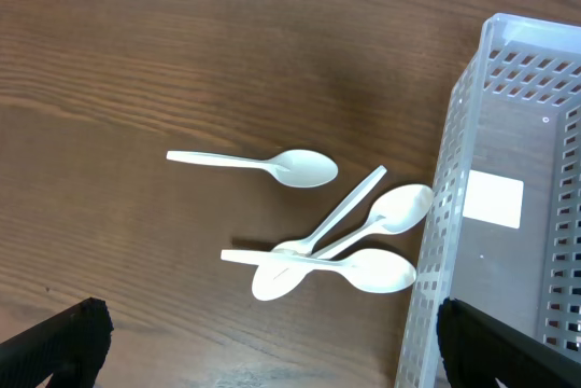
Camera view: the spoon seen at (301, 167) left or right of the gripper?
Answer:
right
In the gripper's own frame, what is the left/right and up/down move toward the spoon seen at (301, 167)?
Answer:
1.2 inches to the right / 2.0 inches down
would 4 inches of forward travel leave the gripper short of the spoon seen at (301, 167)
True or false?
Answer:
true
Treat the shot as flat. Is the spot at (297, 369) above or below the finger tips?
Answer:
below
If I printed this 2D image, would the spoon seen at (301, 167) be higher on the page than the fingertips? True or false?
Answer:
true
